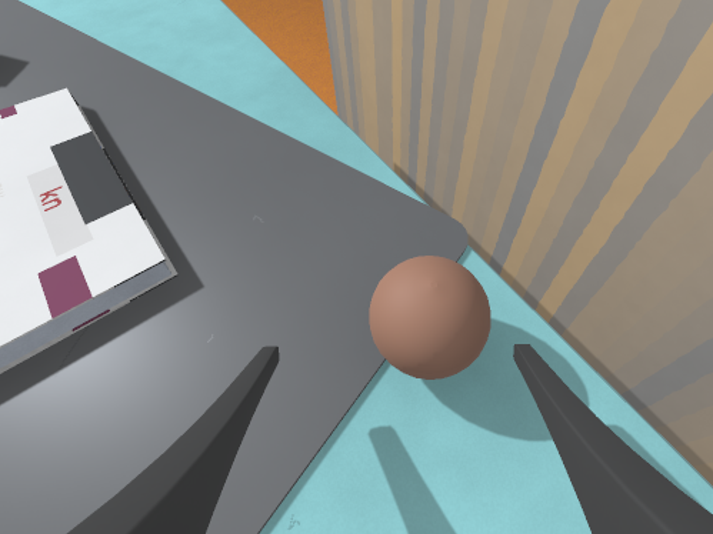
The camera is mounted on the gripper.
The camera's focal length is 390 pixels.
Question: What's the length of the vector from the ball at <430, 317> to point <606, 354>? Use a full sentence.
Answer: From the ball at <430, 317> to point <606, 354> it is 52.4 centimetres.

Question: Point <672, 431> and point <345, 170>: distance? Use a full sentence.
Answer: The distance from point <672, 431> to point <345, 170> is 55.8 centimetres.

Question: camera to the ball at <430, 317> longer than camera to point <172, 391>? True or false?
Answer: false

